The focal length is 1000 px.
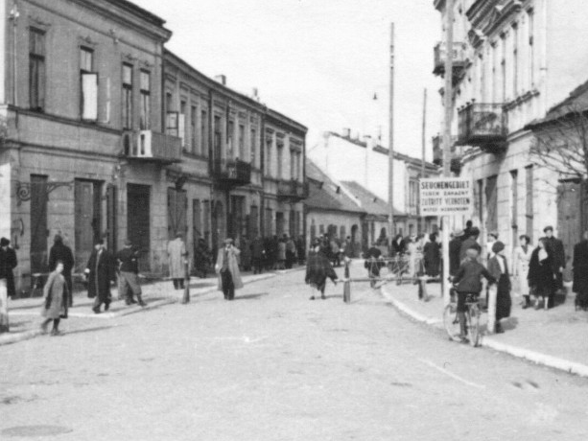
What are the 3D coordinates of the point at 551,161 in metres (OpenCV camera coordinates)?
(6.19, -1.42, 23.97)

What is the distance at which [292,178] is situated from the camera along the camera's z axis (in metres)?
59.2

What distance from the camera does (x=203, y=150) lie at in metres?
41.7

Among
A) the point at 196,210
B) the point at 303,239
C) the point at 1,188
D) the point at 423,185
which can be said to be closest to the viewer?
the point at 423,185

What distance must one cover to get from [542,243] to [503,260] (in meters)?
3.00

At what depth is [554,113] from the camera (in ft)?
77.2

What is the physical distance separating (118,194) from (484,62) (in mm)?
12182

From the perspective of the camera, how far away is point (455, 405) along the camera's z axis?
960 cm

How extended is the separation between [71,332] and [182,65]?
70.6 feet

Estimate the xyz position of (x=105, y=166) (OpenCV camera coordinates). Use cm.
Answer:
(-571, -164, 3006)

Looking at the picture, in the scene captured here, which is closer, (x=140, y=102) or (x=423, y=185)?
(x=423, y=185)

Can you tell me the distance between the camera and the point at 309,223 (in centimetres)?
6482

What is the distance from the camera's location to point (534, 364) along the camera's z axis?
13420mm

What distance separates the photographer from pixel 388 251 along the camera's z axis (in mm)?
45326

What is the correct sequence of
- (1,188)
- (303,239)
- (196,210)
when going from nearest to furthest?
(1,188), (196,210), (303,239)

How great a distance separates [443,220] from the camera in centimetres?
2094

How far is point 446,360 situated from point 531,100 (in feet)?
45.0

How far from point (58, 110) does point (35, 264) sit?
441 centimetres

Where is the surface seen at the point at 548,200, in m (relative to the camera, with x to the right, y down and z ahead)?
(6.16, -0.48, 24.15)

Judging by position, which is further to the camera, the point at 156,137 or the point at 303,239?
the point at 303,239

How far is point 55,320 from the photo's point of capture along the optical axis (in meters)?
17.0

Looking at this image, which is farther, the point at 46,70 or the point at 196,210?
the point at 196,210

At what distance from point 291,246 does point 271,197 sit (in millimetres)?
5485
